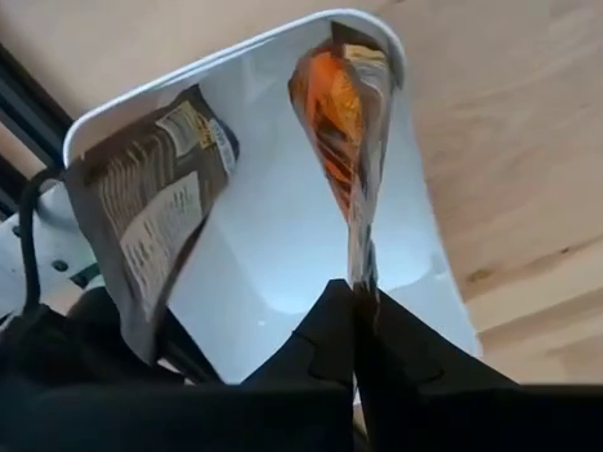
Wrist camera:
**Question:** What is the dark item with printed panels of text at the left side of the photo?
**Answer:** It is a packet or pouch with printed labels.

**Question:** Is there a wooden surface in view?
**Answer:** Yes, a light wooden surface is in view.

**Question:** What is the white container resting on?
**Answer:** The white container is resting on a wooden surface.

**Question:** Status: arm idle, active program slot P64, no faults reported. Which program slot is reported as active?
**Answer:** P64

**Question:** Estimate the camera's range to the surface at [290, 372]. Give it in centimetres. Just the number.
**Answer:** 6.0

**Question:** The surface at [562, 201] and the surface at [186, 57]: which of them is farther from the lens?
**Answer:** surface at [562, 201]

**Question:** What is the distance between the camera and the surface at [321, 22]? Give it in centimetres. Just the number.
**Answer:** 20.0

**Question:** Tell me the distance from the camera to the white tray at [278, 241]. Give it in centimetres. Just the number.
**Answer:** 26.8

